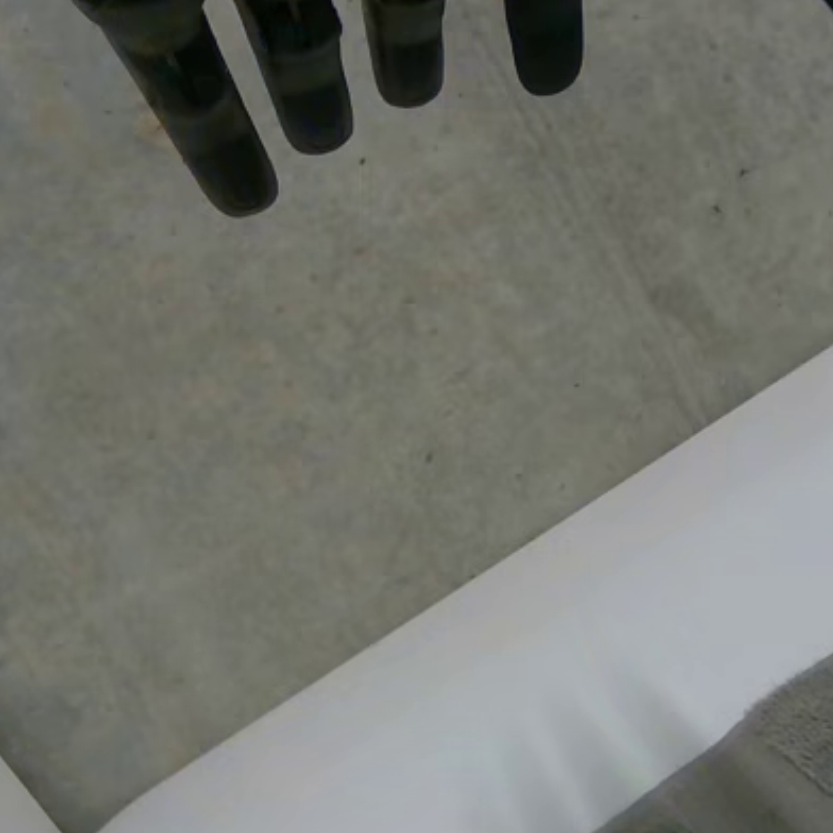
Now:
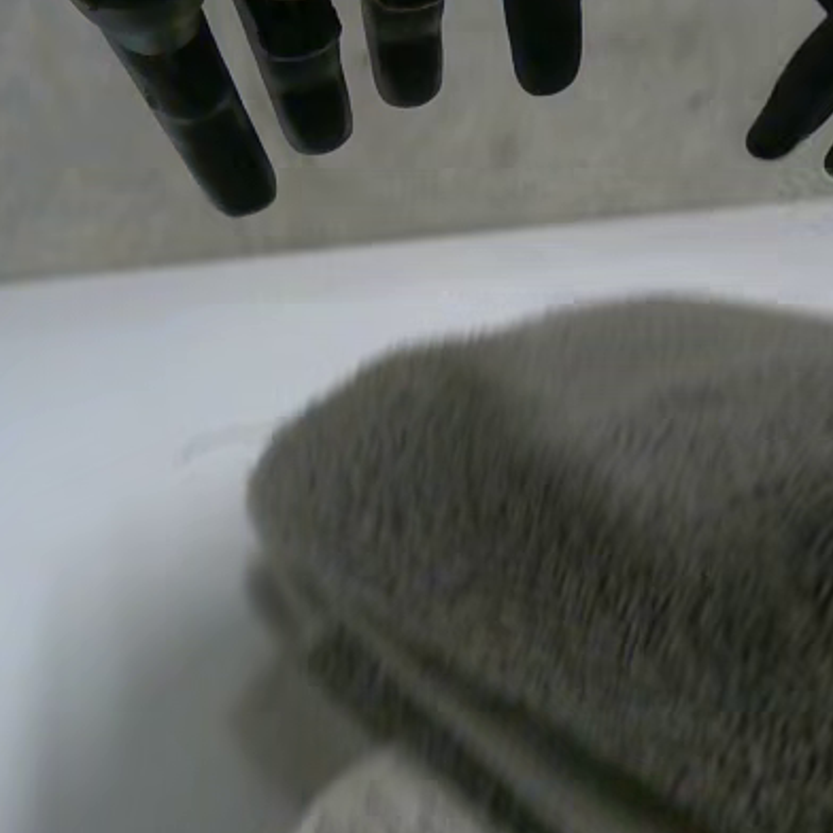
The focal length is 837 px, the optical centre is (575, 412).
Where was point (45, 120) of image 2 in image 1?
[372, 299]
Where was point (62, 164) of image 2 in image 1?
[392, 333]
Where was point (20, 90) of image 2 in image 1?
[349, 281]
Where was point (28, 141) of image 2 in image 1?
[363, 321]
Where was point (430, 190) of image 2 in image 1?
[696, 261]
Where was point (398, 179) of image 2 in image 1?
[666, 260]
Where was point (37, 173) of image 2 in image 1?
[374, 346]
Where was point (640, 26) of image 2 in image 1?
out of view
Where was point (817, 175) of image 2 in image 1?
out of view
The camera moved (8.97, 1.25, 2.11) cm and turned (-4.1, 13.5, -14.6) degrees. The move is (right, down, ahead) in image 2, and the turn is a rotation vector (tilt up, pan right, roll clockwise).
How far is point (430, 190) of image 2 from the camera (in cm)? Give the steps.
In image 1: (696, 261)
Lens distortion: small
Without the rotation = (696, 261) rotated by (4.1, -13.5, 14.6) degrees = (542, 211)
Parallax in x = 542 - 430 = 112 px
Pixels from centre = 542 - 575 = -33 px
Depth = (focal length * move right - pixels from centre * move ahead) / parallax = (837 * 8.97 - (-33) * 2.11) / 112 = (7507.89 - (-69.63)) / 112 = 7577.52 / 112 = 67.7 cm
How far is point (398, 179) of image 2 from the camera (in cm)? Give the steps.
In image 1: (666, 260)
Lens distortion: small
Without the rotation = (666, 260) rotated by (4.1, -13.5, 14.6) degrees = (514, 201)
Parallax in x = 514 - 398 = 116 px
Pixels from centre = 514 - 575 = -61 px
Depth = (focal length * move right - pixels from centre * move ahead) / parallax = (837 * 8.97 - (-61) * 2.11) / 116 = (7507.89 - (-128.71)) / 116 = 7636.6 / 116 = 65.8 cm
